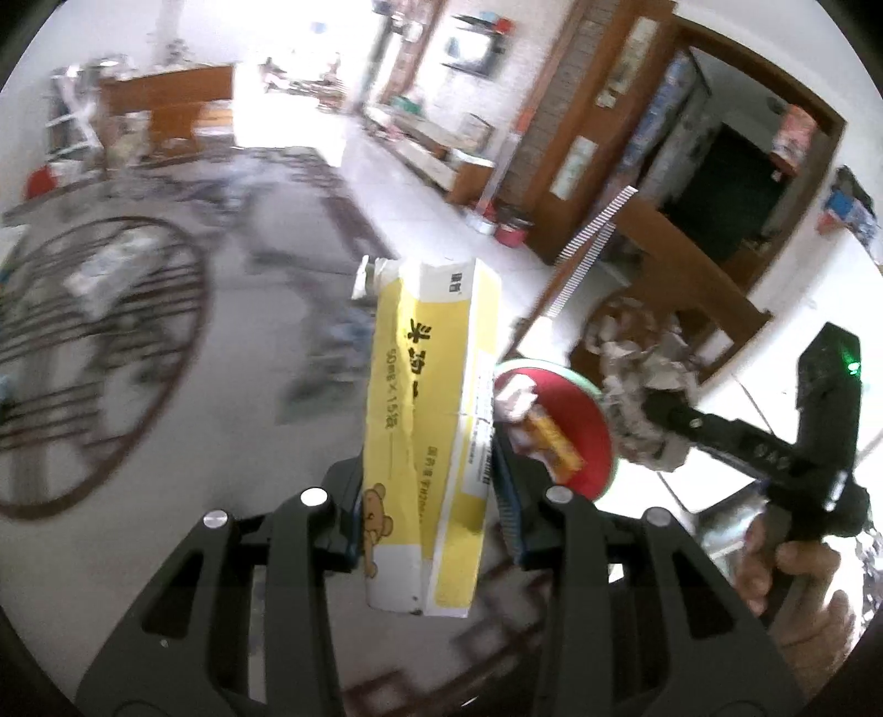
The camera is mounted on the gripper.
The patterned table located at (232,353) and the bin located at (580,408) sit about 46.1 centimeters from each other.
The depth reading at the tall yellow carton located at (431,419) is 9.0 centimeters.
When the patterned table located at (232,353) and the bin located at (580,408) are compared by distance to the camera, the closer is the patterned table.
